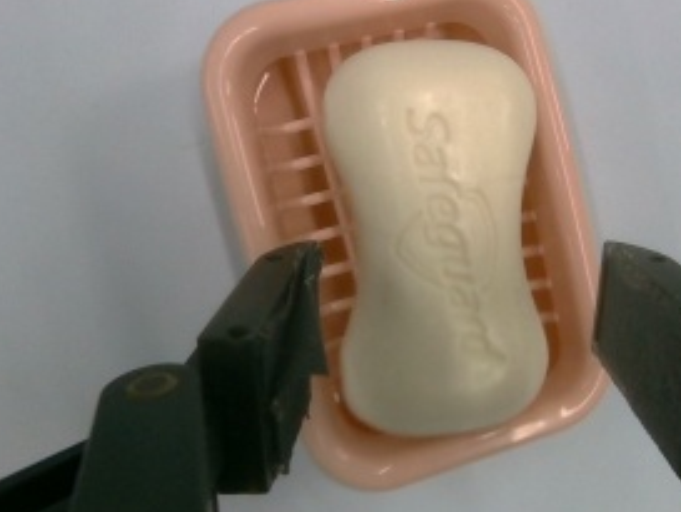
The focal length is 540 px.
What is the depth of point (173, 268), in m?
0.152
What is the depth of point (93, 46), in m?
0.143
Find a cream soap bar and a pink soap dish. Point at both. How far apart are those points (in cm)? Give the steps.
Cream soap bar: at (437, 233), depth: about 12.3 cm
Pink soap dish: at (255, 83), depth: about 13.9 cm
Offset across the image: about 6.0 cm
Depth offset = 13.9 - 12.3 = 1.6 cm
Straight-line distance = sqrt(offset across the image^2 + depth offset^2) = sqrt(6.0^2 + 1.6^2) = 6.2 cm
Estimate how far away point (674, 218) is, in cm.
18.1
